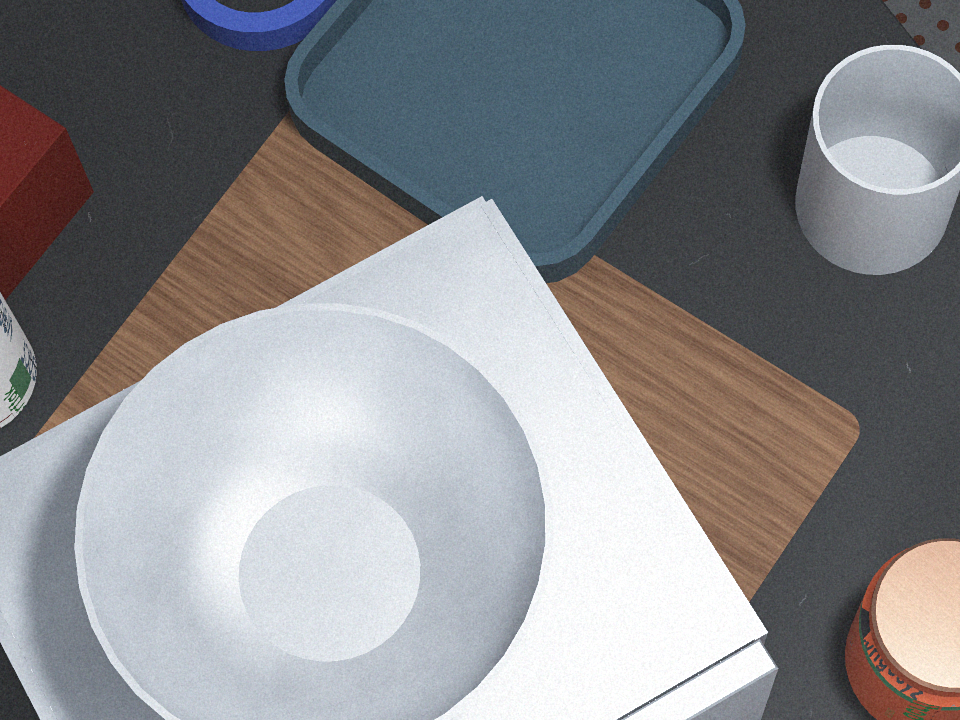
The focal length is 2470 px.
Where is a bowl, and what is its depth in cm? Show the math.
Pixel: (314, 523)
Endpoints: (77, 511), (552, 511)
Apparent size = 552 − 77 = 475 px
Physical size ≈ 18.4 cm
Depth = focal length × physical size / apparent size = 2470 × 18.4 / 475 = 95.7 cm
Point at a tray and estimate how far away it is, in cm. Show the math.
Pixel: (514, 105)
Endpoints: (307, 141), (682, 141)
Apparent size = 682 − 307 = 375 px
Physical size ≈ 21.9 cm
Depth = focal length × physical size / apparent size = 2470 × 21.9 / 375 = 144.2 cm
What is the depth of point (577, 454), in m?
1.033
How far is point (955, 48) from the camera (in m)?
2.492
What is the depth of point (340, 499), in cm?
102.5
